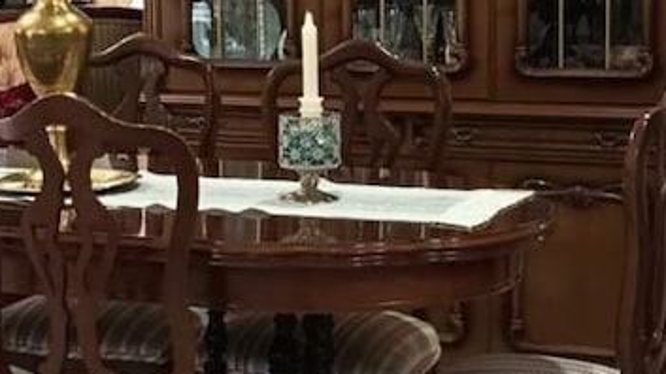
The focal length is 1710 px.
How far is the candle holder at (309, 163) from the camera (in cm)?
292.2
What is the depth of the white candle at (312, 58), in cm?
294.3
